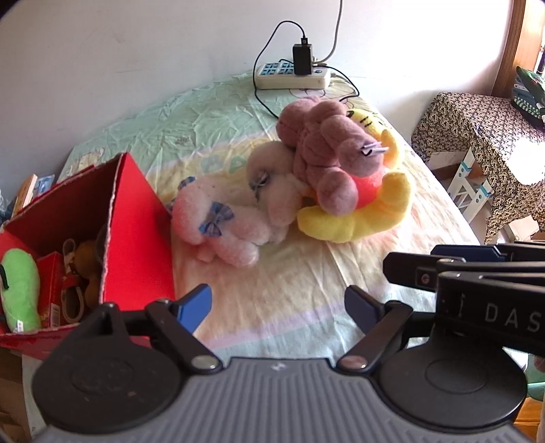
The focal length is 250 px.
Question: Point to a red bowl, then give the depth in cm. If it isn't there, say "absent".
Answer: absent

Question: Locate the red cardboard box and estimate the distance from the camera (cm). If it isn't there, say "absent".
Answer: (133,245), 21.1 centimetres

